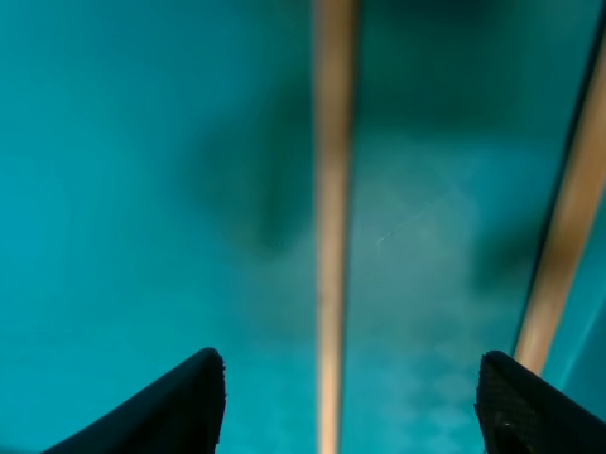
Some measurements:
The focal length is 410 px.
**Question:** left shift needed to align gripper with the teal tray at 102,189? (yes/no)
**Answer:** Yes

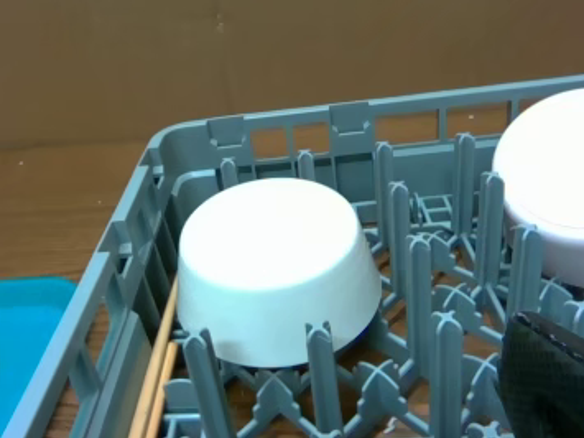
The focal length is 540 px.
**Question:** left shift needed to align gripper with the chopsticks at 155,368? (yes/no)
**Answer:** Yes

